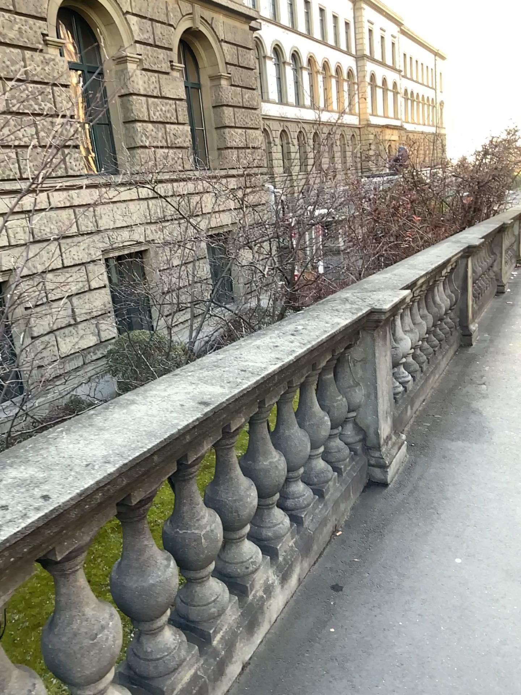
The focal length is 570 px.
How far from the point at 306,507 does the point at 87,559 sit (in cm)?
97

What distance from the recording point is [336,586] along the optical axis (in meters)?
2.42

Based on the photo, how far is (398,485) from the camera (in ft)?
10.6

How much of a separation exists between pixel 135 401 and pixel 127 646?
787 mm

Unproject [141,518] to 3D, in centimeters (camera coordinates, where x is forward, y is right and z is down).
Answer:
(163, -34, 51)

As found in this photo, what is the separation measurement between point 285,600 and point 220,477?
26.4 inches

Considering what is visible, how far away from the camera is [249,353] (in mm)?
2152

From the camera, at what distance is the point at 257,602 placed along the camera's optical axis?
217cm

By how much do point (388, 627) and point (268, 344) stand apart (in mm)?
1165

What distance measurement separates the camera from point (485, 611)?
224cm

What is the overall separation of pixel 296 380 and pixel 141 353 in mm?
795

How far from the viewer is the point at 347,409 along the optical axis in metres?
3.15

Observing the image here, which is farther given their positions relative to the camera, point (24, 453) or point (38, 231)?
point (38, 231)

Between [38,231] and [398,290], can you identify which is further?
[398,290]

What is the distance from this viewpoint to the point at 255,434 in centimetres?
223

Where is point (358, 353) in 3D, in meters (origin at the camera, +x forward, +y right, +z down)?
(3.22, 0.55, 0.07)

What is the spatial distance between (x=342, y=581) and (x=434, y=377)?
281cm

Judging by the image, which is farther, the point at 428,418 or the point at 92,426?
the point at 428,418

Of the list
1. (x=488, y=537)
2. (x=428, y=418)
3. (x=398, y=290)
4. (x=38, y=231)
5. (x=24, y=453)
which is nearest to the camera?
(x=24, y=453)

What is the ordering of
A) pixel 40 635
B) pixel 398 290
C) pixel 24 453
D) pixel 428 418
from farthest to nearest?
pixel 428 418, pixel 398 290, pixel 40 635, pixel 24 453

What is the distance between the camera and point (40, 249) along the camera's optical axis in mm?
1995

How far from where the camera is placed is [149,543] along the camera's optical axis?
1690mm

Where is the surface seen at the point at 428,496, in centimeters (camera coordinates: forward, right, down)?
(308, 91, 84)
